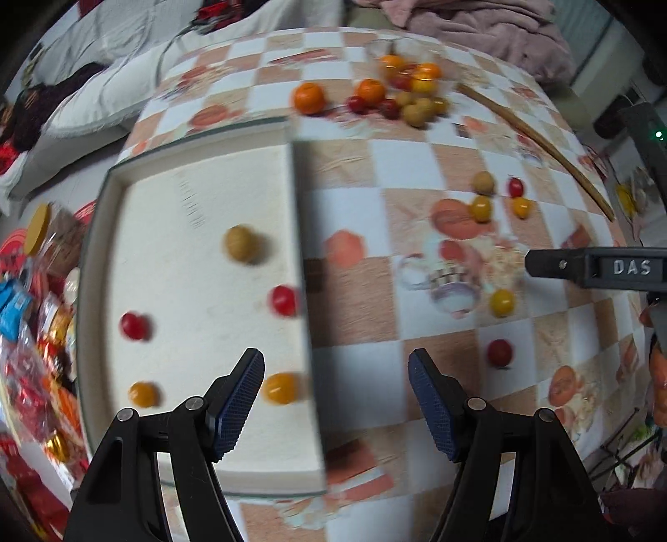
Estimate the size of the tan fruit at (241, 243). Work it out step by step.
True size ≈ 2.4 cm
Edge pixels: (228, 257), (253, 232)
Size in the image = √((253 - 228)² + (257 - 232)²) = 35 px
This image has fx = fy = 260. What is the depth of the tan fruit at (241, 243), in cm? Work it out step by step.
Distance from the camera = focal length · true size / size in the image = 260 · 2.4 / 35 = 17.8 cm
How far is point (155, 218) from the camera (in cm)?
19.4
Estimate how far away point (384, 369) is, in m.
0.174
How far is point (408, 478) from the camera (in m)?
0.149
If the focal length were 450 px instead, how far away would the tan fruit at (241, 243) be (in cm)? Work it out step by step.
Distance from the camera = focal length · true size / size in the image = 450 · 2.4 / 35 = 30.9 cm
